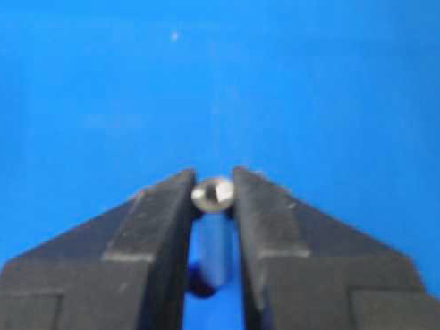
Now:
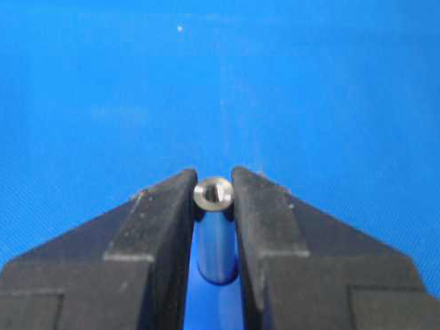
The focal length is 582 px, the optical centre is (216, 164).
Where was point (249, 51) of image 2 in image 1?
[242, 59]
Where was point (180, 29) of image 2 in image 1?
[174, 36]
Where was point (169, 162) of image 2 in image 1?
[160, 169]
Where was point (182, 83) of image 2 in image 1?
[175, 91]
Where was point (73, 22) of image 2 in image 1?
[70, 28]
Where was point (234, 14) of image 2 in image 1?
[229, 22]
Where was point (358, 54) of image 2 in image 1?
[349, 63]
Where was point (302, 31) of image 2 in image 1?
[295, 40]
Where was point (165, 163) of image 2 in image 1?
[156, 170]
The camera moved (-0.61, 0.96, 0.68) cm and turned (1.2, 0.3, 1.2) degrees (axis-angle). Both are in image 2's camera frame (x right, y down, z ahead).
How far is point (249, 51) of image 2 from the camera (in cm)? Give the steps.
Match in image 1: (242, 59)
Lens distortion: small
Corrected for the turn = (242, 59) rotated by (-1.2, -0.3, -1.2) degrees = (237, 71)
Parallax in y = 71 - 51 = 20 px
Pixels from centre = 71 - 164 = -93 px
Depth = (focal length * move down - pixels from centre * move ahead) / parallax = (582 * 0.96 - (-93) * 0.68) / 20 = (558.72 - (-63.24)) / 20 = 621.96 / 20 = 31.1 cm
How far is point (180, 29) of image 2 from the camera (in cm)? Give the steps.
Match in image 1: (174, 36)
Lens distortion: small
Corrected for the turn = (174, 36) rotated by (-1.2, -0.3, -1.2) degrees = (169, 50)
Parallax in y = 50 - 29 = 21 px
Pixels from centre = 50 - 164 = -114 px
Depth = (focal length * move down - pixels from centre * move ahead) / parallax = (582 * 0.96 - (-114) * 0.68) / 21 = (558.72 - (-77.52)) / 21 = 636.24 / 21 = 30.3 cm
